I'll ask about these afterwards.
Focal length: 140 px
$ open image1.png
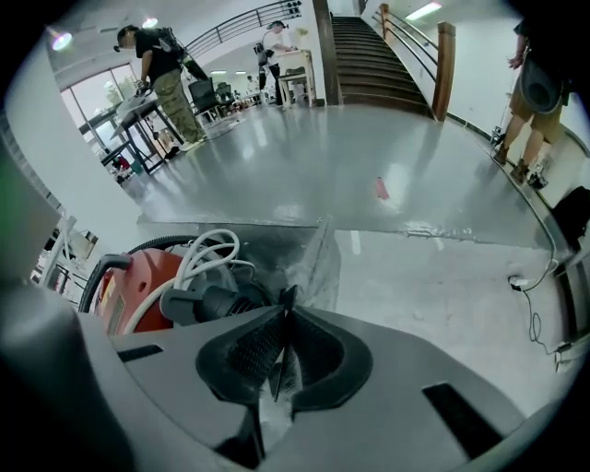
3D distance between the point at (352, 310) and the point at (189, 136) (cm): 199.6
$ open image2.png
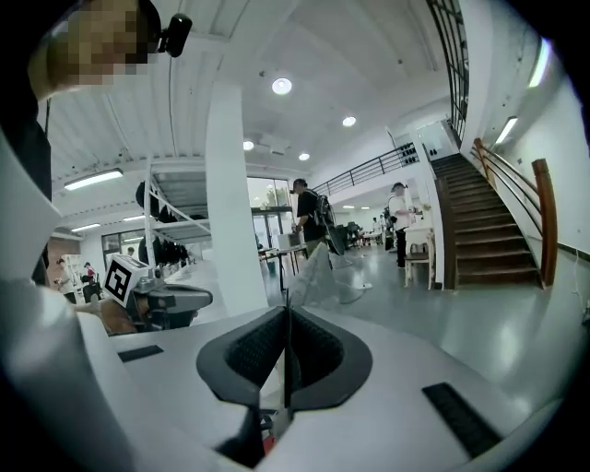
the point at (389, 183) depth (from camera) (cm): 407.5
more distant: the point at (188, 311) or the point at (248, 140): point at (248, 140)
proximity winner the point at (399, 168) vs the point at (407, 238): point at (407, 238)
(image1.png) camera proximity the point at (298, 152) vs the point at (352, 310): point at (352, 310)
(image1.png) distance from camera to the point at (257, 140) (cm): 70.6
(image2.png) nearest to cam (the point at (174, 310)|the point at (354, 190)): point at (174, 310)
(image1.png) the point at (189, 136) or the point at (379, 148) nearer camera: point at (379, 148)
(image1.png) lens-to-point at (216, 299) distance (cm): 12.4
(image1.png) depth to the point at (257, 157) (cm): 54.9
